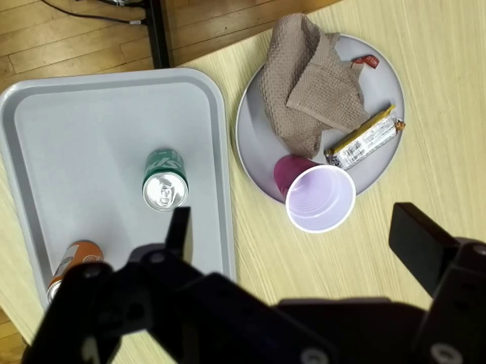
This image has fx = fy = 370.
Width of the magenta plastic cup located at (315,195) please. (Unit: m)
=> 0.101 m.
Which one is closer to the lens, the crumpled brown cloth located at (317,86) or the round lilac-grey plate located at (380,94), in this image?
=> The crumpled brown cloth.
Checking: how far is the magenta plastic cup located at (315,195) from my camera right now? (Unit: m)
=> 0.540 m.
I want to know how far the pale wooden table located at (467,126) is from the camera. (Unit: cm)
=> 60.5 cm.
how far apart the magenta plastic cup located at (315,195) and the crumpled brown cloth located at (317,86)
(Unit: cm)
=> 15.9 cm.
